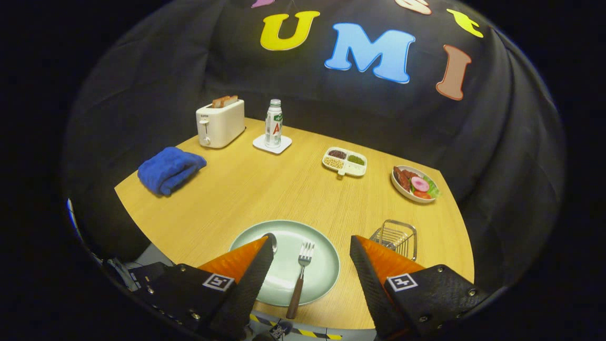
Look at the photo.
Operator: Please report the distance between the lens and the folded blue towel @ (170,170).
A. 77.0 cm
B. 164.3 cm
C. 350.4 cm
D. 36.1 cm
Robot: D. 36.1 cm
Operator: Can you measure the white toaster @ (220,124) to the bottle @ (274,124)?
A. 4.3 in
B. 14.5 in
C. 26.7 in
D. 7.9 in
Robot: D. 7.9 in
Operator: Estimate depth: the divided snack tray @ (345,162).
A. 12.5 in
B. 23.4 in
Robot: B. 23.4 in
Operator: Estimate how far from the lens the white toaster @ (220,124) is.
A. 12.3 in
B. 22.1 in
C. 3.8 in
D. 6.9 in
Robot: B. 22.1 in
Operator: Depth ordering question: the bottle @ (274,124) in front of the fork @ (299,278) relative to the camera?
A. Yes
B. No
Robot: B. No
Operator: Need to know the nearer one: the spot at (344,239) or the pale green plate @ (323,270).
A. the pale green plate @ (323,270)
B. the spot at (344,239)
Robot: A. the pale green plate @ (323,270)
